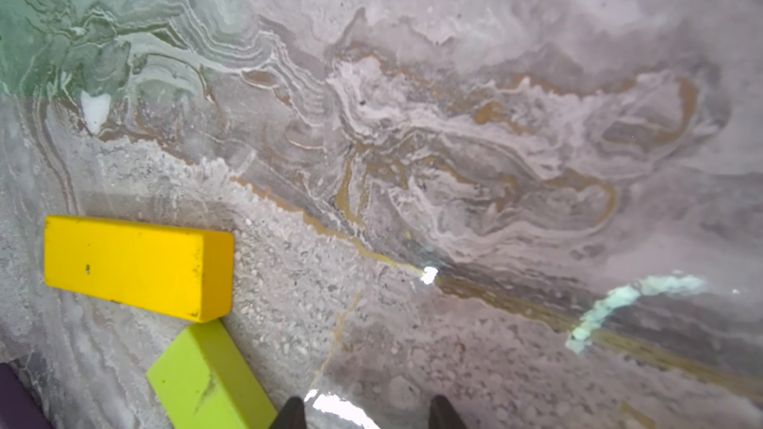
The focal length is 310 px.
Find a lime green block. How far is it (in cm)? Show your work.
Pixel: (210, 392)
Edges: (175, 428), (258, 382)
Apparent size = sqrt((258 - 175)^2 + (428 - 382)^2) = 95 px
Real size ≈ 3.4 cm
Depth = focal length * real size / apparent size = 310 * 3.4 / 95 = 11.1 cm
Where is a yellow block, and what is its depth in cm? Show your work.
Pixel: (164, 269)
Edges: (133, 305), (143, 223)
Apparent size = sqrt((143 - 133)^2 + (305 - 223)^2) = 83 px
Real size ≈ 3.0 cm
Depth = focal length * real size / apparent size = 310 * 3.0 / 83 = 11.2 cm
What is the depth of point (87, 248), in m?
0.13
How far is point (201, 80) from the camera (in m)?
0.12
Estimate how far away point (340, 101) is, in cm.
10.4
